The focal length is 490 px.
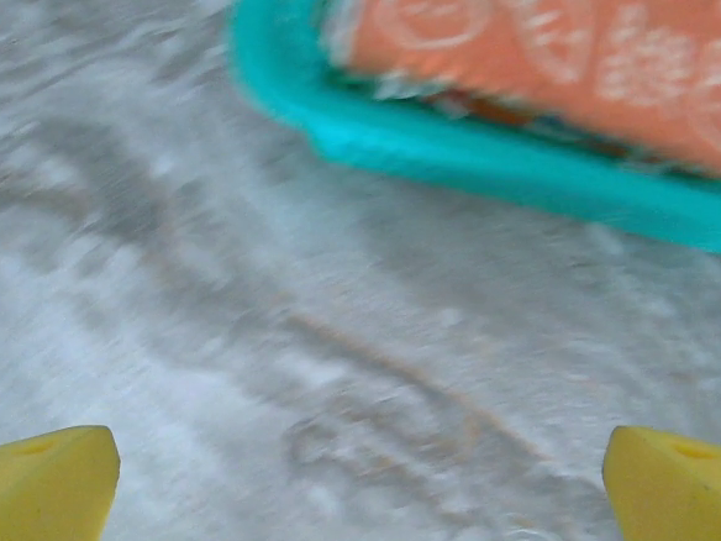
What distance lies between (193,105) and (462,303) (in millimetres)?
188

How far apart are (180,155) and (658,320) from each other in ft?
0.976

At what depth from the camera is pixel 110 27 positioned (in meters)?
0.270

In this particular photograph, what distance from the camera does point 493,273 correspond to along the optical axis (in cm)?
28.2

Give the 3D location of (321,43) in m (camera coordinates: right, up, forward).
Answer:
(-0.020, 0.116, 0.247)

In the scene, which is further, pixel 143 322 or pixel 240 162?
pixel 240 162

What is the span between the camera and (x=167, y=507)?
0.748 ft

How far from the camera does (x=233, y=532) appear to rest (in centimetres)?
23.1

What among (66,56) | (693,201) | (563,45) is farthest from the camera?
(66,56)

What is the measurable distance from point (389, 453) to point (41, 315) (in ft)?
0.619

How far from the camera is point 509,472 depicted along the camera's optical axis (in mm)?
261

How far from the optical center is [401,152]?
17.7 centimetres

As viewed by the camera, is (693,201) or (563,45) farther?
(563,45)

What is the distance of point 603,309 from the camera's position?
0.953ft

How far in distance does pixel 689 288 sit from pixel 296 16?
0.280m

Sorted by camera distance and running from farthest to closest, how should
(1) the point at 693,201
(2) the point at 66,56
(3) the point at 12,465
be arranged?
(2) the point at 66,56
(1) the point at 693,201
(3) the point at 12,465

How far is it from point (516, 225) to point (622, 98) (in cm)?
8.5

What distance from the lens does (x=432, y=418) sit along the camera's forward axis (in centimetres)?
25.9

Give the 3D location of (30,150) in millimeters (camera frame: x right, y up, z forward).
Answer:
(-174, 63, 249)

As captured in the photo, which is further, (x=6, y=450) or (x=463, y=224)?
(x=463, y=224)

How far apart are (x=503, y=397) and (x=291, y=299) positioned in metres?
0.128

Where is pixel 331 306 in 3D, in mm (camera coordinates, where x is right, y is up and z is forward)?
(-16, -20, 262)

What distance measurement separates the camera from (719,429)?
11.34 inches
